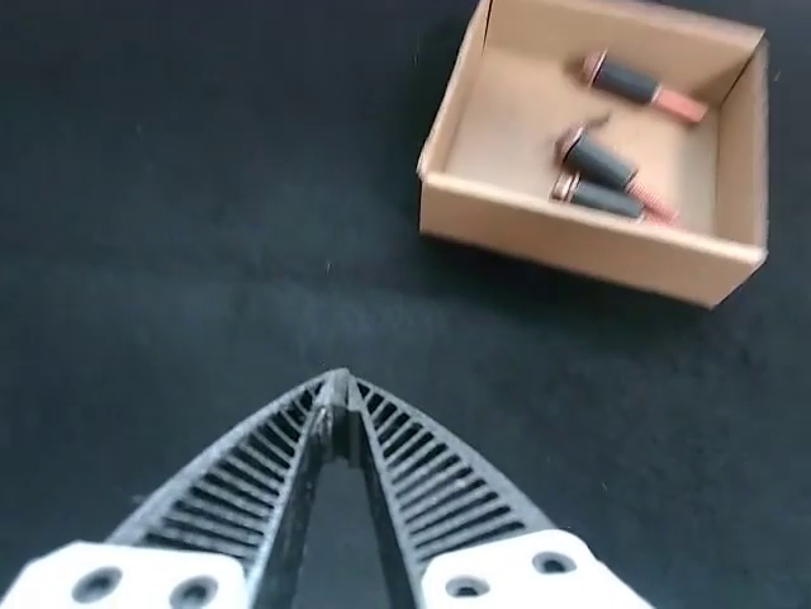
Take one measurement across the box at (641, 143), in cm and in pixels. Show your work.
Real size ≈ 16.0 cm
Edge pixels: (445, 93), (767, 176)
Size in pixels = √((767 − 445)² + (176 − 93)²) = 333 px
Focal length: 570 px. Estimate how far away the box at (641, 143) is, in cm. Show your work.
Depth = focal length × real size ÷ size in pixels = 570 × 16.0 ÷ 333 = 27.4 cm
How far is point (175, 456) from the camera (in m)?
0.230
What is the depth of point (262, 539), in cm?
8.2
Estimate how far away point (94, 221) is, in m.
0.286
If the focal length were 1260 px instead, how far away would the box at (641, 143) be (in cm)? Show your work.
Depth = focal length × real size ÷ size in pixels = 1260 × 16.0 ÷ 333 = 60.5 cm
